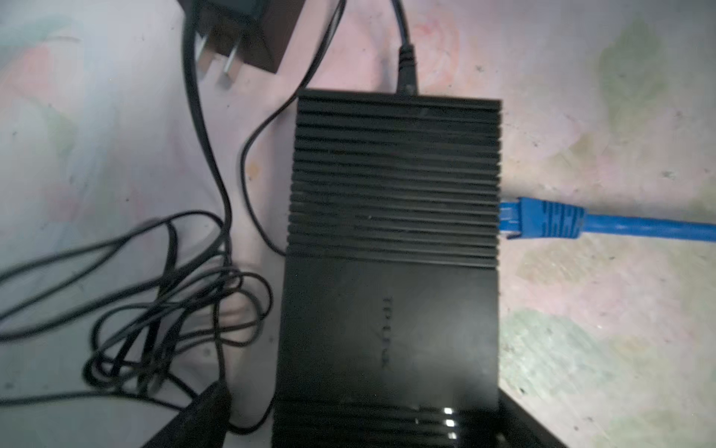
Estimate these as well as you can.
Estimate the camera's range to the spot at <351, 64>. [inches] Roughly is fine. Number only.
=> 4
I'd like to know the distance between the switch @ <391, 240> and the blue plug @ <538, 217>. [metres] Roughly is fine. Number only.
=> 0.06
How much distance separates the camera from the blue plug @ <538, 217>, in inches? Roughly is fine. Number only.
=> 3
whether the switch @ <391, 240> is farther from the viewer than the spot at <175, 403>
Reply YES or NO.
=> NO
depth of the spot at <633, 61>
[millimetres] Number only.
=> 108
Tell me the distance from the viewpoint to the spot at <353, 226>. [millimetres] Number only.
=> 77
